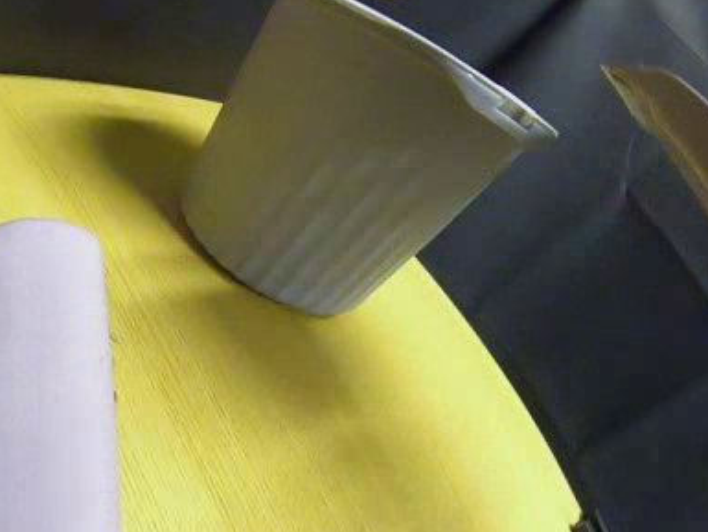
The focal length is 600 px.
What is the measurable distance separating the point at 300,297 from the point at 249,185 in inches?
3.56

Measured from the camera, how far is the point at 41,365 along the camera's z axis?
0.349 ft

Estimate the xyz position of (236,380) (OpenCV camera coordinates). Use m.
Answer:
(-0.065, 0.072, 0.316)

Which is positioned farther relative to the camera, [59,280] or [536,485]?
[536,485]

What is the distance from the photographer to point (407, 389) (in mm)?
429

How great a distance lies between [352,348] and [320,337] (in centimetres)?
2.8

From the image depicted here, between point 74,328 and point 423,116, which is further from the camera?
point 423,116

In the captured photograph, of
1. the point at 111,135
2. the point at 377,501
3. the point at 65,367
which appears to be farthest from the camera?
the point at 111,135

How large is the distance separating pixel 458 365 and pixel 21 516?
46.2 centimetres

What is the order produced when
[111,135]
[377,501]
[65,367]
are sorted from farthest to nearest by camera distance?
[111,135]
[377,501]
[65,367]

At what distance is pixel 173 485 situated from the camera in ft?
0.774

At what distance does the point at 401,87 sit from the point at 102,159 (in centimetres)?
24.3

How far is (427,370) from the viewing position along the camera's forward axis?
469mm

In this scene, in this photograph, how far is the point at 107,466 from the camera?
101mm

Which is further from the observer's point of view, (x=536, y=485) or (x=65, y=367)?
(x=536, y=485)

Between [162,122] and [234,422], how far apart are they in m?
0.368

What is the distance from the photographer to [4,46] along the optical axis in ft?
1.457

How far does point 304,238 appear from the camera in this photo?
1.213ft

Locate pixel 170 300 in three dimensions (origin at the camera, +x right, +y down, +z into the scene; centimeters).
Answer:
(-10.8, 2.3, 33.2)

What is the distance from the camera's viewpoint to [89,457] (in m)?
0.098

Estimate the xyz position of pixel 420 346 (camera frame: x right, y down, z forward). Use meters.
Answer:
(0.056, 0.070, 0.490)

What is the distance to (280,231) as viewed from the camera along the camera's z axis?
0.369 meters

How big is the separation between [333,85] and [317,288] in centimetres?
15.1
